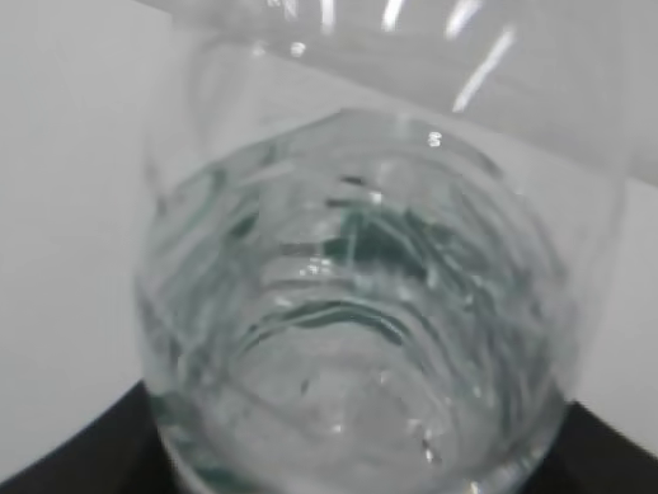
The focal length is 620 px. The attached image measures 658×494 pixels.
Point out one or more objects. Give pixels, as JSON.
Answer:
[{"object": "bottle", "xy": [366, 333]}]

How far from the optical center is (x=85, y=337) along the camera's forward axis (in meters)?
0.22

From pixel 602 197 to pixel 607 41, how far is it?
0.07 meters

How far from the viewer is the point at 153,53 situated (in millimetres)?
317

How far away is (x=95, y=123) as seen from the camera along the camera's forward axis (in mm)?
282

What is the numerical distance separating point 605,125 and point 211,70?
0.623 feet

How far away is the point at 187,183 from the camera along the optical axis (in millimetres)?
255

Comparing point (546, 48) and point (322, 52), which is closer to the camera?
point (546, 48)

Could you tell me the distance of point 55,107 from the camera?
0.29 metres

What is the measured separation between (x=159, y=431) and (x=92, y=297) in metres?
0.15

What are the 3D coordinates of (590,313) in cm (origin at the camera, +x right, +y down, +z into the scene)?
(10.1, 2.6, 24.2)

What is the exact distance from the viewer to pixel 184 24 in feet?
1.09

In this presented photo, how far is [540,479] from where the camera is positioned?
8.4 centimetres

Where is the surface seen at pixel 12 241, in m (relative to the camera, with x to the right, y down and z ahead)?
(-0.119, -0.002, 0.239)

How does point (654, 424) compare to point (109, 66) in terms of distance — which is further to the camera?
point (109, 66)

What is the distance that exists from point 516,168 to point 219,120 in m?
0.14

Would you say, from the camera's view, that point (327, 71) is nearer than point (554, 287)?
No

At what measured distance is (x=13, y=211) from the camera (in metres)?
0.25
